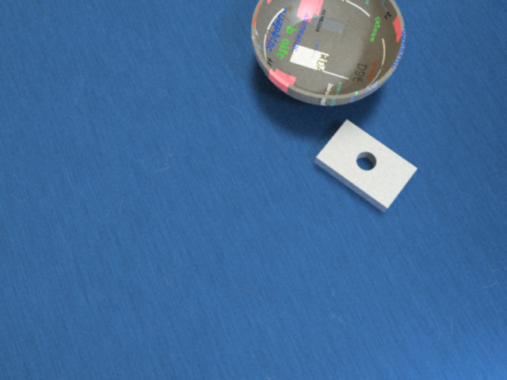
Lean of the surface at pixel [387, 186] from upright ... 90°
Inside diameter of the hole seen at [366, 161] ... 16 mm
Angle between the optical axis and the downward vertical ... 19°
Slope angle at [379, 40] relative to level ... 44°
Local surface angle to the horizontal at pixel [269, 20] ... 53°
